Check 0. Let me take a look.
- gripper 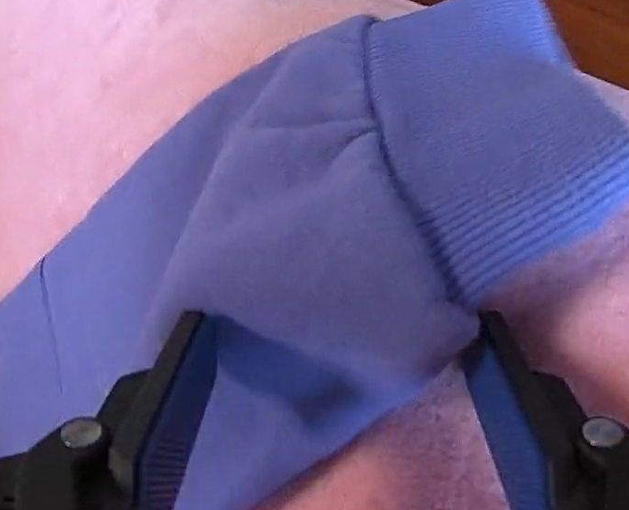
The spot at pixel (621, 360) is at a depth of 9 cm.
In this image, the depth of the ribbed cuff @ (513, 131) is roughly 11 cm.
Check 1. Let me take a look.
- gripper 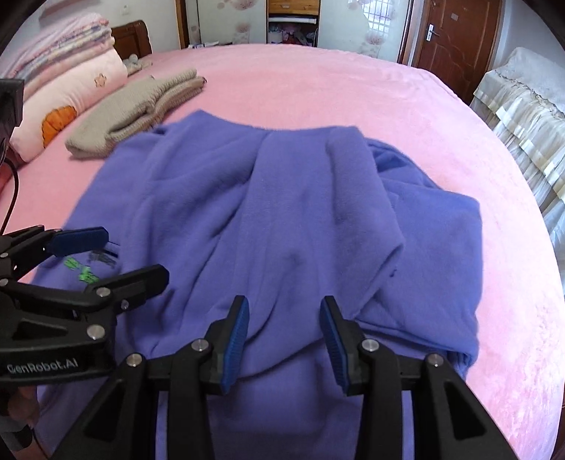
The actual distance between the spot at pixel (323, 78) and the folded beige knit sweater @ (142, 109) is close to 45 cm.
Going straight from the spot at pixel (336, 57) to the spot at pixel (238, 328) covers 109 cm.
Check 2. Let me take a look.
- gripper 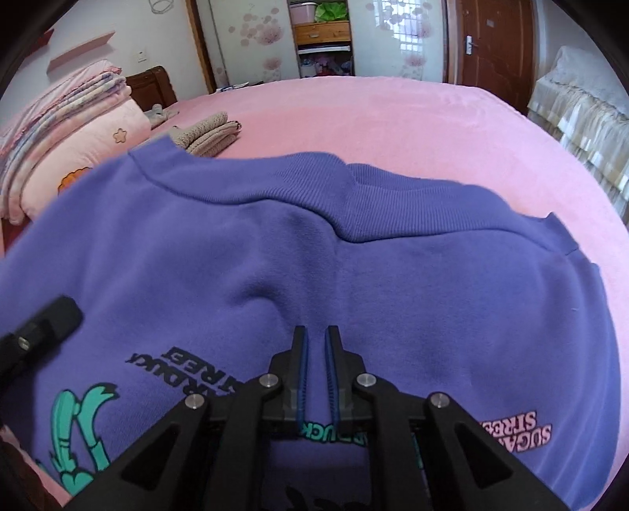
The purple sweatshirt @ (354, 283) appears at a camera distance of 13 cm.
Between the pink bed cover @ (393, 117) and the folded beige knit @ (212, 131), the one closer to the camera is the folded beige knit.
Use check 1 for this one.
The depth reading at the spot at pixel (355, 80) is 52 cm.
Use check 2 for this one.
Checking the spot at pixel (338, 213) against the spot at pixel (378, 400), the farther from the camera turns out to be the spot at pixel (338, 213).
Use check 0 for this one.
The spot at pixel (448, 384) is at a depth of 12 cm.
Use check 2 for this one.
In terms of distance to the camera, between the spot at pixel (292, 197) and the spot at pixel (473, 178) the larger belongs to the spot at pixel (473, 178).
